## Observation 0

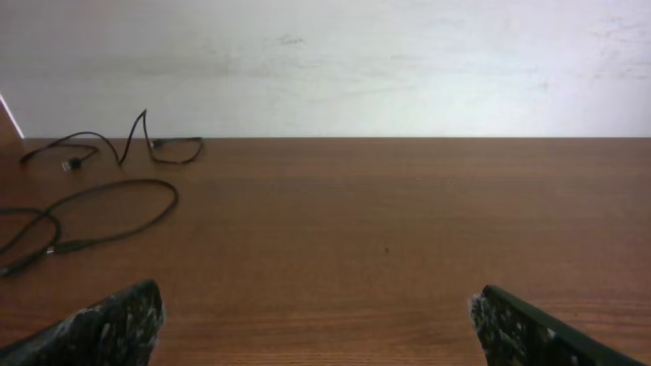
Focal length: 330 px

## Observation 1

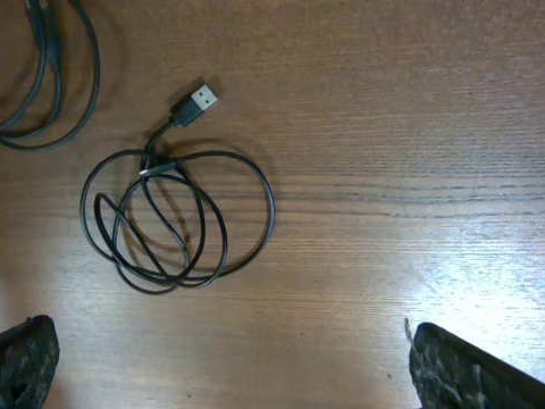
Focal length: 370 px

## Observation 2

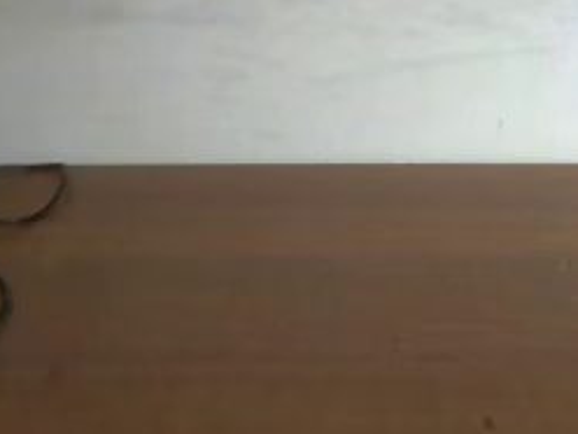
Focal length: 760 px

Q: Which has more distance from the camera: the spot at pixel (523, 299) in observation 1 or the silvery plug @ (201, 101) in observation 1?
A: the spot at pixel (523, 299) in observation 1
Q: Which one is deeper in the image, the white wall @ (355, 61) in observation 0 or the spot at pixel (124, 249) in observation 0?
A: the white wall @ (355, 61) in observation 0
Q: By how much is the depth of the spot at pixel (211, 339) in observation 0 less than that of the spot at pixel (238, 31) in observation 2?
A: 12.8 inches
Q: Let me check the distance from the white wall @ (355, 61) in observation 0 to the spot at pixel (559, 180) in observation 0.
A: 14.7 inches
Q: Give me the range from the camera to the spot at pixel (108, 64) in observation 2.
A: 24.2 inches
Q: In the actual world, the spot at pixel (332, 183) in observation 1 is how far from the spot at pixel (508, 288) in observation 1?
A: 5.8 inches
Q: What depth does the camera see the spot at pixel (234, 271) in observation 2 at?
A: 19.0 inches
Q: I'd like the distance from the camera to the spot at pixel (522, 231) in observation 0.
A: 15.4 inches
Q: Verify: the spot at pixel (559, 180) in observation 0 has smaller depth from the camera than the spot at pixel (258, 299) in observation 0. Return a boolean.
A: false
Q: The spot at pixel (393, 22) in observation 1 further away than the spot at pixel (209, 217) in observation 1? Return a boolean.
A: false
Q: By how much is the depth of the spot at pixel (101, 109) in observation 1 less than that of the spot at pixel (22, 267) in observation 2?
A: 10.0 inches
